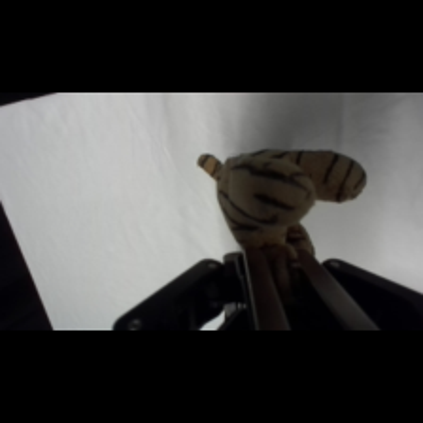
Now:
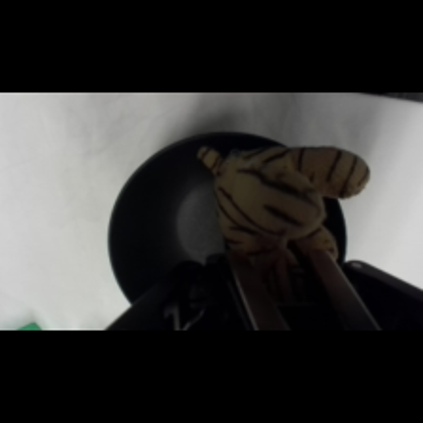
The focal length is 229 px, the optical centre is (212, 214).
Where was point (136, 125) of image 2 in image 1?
out of view
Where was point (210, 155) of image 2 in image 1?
moved
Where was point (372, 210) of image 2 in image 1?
out of view
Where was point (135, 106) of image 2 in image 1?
out of view
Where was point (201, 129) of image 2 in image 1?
out of view
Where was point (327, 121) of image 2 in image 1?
out of view
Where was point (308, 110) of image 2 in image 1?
out of view
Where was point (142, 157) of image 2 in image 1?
out of view
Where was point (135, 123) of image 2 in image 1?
out of view
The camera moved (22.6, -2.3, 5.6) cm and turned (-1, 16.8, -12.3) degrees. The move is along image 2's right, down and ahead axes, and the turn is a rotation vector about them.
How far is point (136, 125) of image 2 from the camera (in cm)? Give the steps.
In image 1: out of view, so can't triangulate
Estimated depth ≈ 19.9 cm
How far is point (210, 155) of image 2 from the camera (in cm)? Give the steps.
In image 1: it moved, so can't triangulate
Estimated depth ≈ 14.6 cm
